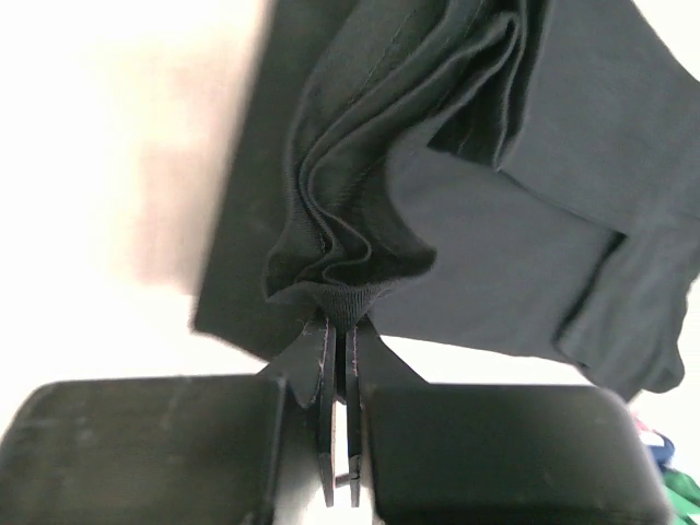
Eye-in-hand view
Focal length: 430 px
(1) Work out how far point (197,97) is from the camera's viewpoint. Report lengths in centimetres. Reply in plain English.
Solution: It's 16.6 centimeters away.
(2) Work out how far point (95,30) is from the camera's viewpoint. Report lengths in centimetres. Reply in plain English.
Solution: Its depth is about 14.3 centimeters.
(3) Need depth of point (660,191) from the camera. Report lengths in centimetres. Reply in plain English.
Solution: Roughly 37.8 centimeters from the viewpoint.
